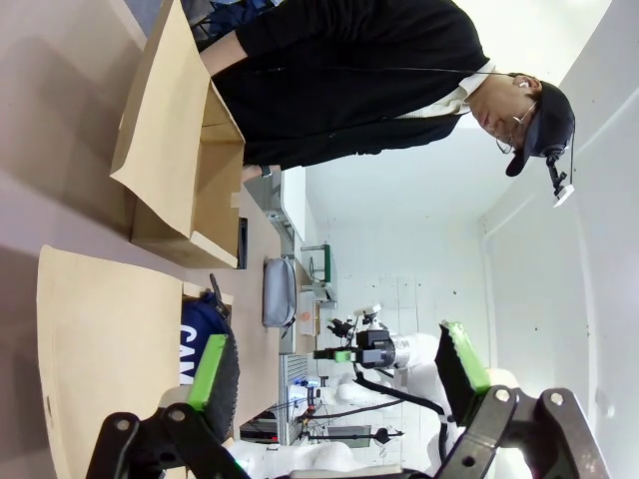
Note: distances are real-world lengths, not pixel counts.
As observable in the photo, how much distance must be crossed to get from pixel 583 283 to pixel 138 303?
8.572 ft

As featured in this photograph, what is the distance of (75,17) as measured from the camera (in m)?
0.275

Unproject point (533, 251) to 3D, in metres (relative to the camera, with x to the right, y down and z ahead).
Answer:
(1.860, 0.062, 2.766)

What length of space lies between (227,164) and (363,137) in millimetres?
285

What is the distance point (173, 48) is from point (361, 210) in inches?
154.20

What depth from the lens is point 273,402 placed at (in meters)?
1.046

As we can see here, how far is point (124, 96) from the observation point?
39.5 cm

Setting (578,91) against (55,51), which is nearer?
(55,51)

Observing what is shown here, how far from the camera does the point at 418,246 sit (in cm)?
409.7

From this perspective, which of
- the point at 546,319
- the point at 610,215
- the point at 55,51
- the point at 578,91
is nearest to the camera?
the point at 55,51

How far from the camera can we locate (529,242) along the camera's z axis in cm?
282.9

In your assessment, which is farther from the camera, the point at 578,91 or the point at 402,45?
the point at 578,91

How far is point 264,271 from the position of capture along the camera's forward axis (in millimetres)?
1046

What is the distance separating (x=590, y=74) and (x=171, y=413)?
2.764m

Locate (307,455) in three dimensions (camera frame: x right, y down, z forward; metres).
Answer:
(-0.035, 0.595, 0.904)

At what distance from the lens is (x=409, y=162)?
3.307 meters

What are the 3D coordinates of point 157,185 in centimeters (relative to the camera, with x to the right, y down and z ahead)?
(-14.8, -5.5, 30.5)

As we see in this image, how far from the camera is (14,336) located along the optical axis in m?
0.225

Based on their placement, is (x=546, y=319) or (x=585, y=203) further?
(x=546, y=319)

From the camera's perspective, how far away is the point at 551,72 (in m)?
2.070

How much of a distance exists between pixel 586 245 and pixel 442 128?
2.009 metres

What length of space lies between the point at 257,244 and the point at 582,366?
2.307 meters

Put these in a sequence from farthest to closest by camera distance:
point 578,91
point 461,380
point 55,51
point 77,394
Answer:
1. point 578,91
2. point 55,51
3. point 77,394
4. point 461,380
